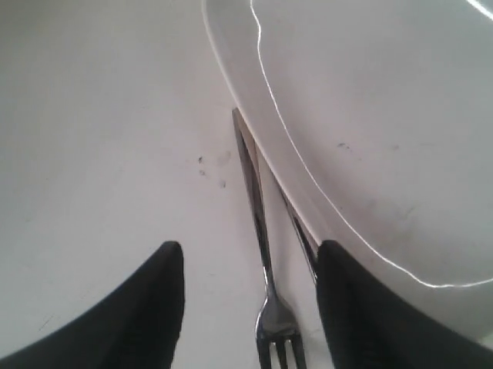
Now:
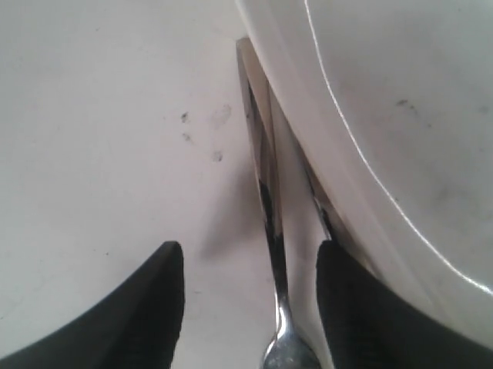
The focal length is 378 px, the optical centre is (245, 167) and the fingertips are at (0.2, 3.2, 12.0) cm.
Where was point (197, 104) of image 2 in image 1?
[208, 151]
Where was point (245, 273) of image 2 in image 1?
[243, 260]
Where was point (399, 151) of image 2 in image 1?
[340, 176]
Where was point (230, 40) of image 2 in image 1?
[228, 110]
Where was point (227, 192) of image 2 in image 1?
[229, 208]
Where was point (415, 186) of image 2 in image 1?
[351, 198]
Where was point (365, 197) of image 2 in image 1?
[319, 208]
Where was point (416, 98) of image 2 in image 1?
[351, 140]
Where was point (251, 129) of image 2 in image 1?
[244, 166]
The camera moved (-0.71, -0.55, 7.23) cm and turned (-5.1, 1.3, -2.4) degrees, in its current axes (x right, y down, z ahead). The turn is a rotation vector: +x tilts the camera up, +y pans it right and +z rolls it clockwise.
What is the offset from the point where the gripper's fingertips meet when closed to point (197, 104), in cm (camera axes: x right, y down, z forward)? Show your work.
Same point in image 1: (208, 151)
Lens distortion: small, but the shift is too small to rely on once the turn is undone
Depth ≈ 13.8 cm
Right of the camera = (x − centre x) × depth / focal length = (197 − 245) × 13.8 / 378 = -1.8 cm
Down from the camera = (y − centre y) × depth / focal length = (104 − 167) × 13.8 / 378 = -2.3 cm
From the fingertips = (right, down, depth) − fingertips = (-1.8, -2.3, 13.8) − (0.2, 3.2, 12.0) = (-2.0, -5.5, 1.8) cm
Would closing now pinch that exact spot? no
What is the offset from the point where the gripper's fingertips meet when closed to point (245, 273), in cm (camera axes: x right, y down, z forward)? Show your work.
Same point in image 1: (243, 260)
Lens distortion: small
With the camera's turn undone = (243, 260) rotated by (5.1, -1.3, 2.4) degrees = (231, 225)
Disparity in y = 225 − 273 = -48 px
Pixels from centre = 225 − 167 = 58 px
Depth = (focal length × move down − pixels from centre × move ahead) / disparity = (378 × (-0.55) − 58 × 7.23) / (-48) = (-207.9 − 419.34) / (-48) = -627.24 / (-48) = 13.1 cm
Right of the camera = (x − centre x) × depth / focal length = (245 − 245) × 13.1 / 378 = 0.0 cm
Down from the camera = (y − centre y) × depth / focal length = (273 − 167) × 13.1 / 378 = 3.7 cm
From the fingertips = (right, down, depth) − fingertips = (0.0, 3.7, 13.1) − (0.2, 3.2, 12.0) = (-0.2, 0.5, 1.1) cm
Would closing now pinch that exact spot? maybe
